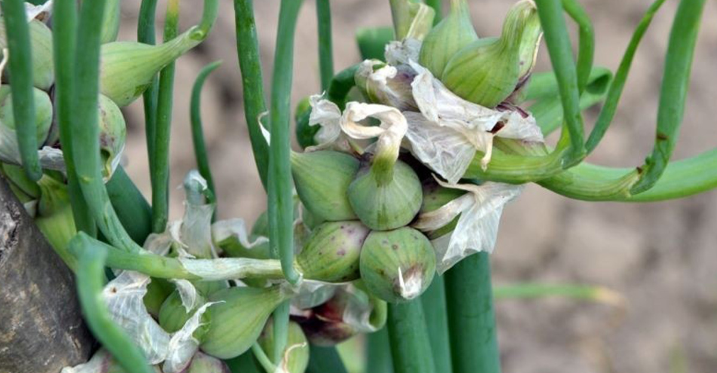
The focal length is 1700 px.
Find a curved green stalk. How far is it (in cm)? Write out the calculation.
Pixel: (178, 266)
Edge pixels: (71, 251), (281, 273)
Span in the image = sqrt((281 - 71)^2 + (273 - 251)^2) = 211 px
Actual span ≈ 5.5 cm
Distance from the camera = focal length * actual span / span in the image = 1700 * 5.5 / 211 = 44.3 cm
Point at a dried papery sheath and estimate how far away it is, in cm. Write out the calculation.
Pixel: (458, 128)
Edge pixels: (404, 113), (541, 140)
Span in the image = sqrt((541 - 404)^2 + (140 - 113)^2) = 140 px
Actual span ≈ 3.7 cm
Distance from the camera = focal length * actual span / span in the image = 1700 * 3.7 / 140 = 44.9 cm
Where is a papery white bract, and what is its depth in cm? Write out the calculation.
Pixel: (469, 221)
Edge pixels: (436, 251), (520, 185)
Span in the image = sqrt((520 - 436)^2 + (251 - 185)^2) = 107 px
Actual span ≈ 2.9 cm
Distance from the camera = focal length * actual span / span in the image = 1700 * 2.9 / 107 = 46.1 cm
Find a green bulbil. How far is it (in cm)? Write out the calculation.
Pixel: (139, 64)
Edge pixels: (100, 85), (202, 31)
Span in the image = sqrt((202 - 100)^2 + (85 - 31)^2) = 115 px
Actual span ≈ 3.1 cm
Distance from the camera = focal length * actual span / span in the image = 1700 * 3.1 / 115 = 45.8 cm
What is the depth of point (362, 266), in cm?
45.0
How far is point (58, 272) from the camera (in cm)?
45.5
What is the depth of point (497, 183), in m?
0.458
